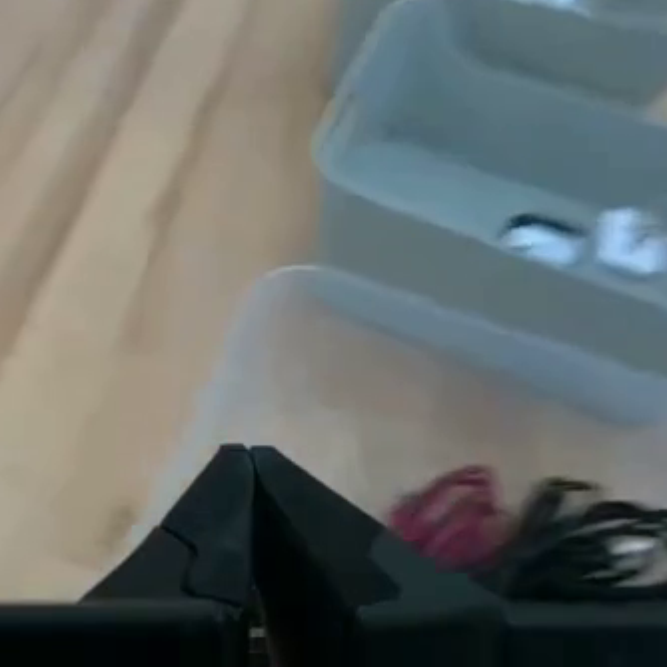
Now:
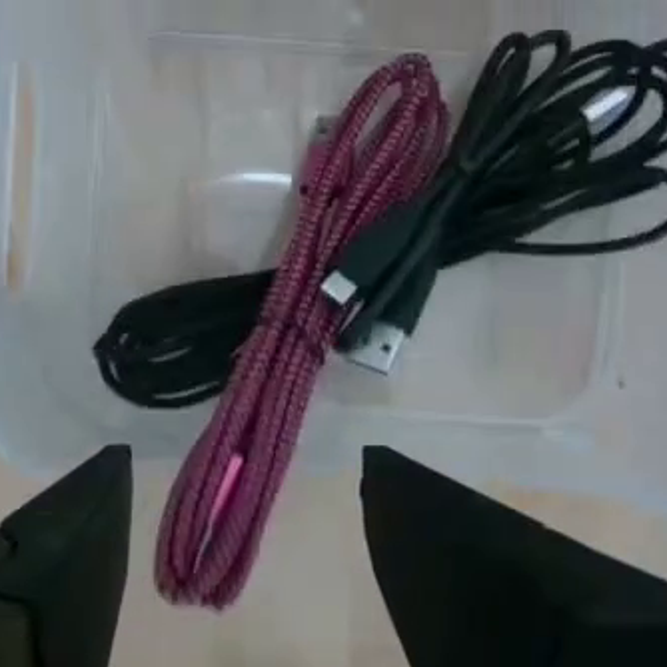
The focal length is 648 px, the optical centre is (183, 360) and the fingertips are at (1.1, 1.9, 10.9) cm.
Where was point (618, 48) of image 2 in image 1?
[629, 509]
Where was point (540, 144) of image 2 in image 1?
[574, 570]
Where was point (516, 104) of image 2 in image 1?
[553, 526]
